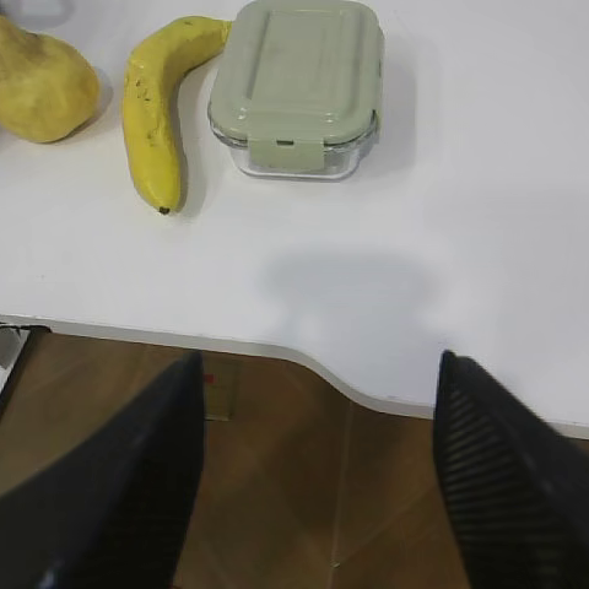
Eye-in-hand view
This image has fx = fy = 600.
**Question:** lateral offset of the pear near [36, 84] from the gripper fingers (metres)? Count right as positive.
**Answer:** -0.175

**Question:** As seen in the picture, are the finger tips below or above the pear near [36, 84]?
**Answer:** below

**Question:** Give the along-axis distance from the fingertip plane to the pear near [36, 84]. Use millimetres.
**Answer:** 311

